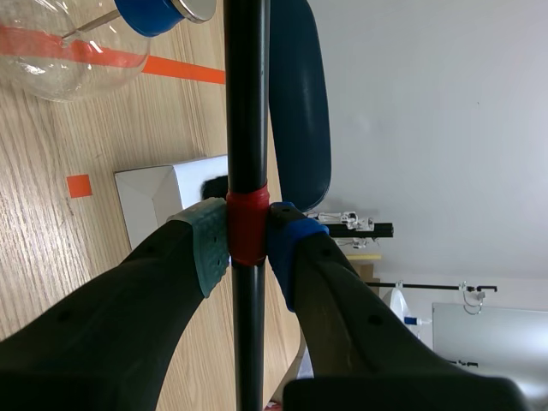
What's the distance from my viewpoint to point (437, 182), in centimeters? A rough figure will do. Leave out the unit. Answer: 171
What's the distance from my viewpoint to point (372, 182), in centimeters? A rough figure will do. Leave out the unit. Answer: 182
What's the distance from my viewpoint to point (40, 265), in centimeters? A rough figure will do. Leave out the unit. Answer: 26
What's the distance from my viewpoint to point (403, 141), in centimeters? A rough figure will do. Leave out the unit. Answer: 156
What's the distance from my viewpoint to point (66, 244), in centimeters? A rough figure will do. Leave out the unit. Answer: 28
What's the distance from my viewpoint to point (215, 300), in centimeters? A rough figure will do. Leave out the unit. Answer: 46
